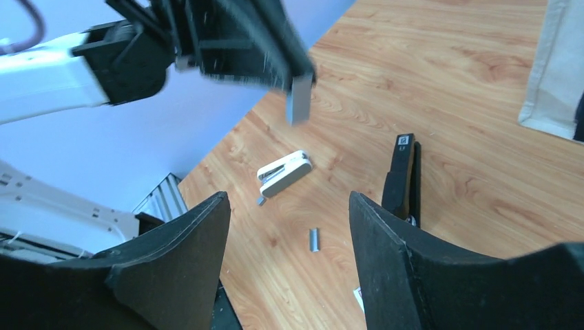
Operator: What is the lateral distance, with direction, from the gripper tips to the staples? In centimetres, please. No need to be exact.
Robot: Right 1 cm
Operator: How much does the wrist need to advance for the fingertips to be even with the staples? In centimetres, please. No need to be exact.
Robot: Approximately 5 cm
